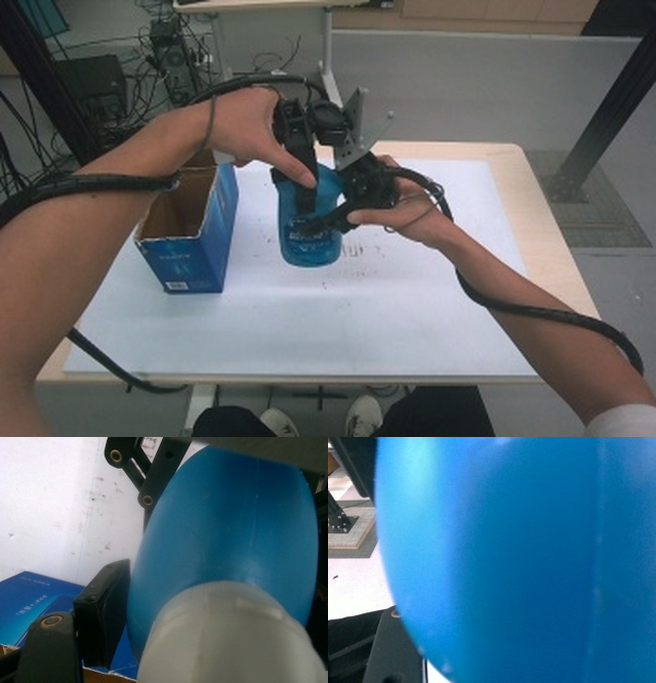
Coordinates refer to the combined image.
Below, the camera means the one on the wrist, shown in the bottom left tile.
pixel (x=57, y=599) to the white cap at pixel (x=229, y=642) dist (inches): 12.8
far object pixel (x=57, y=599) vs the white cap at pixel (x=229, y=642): pixel (x=57, y=599)
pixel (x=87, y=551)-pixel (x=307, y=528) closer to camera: pixel (x=307, y=528)
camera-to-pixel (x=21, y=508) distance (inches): 13.9
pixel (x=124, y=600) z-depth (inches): 3.8
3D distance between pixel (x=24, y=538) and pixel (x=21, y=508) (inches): 1.9
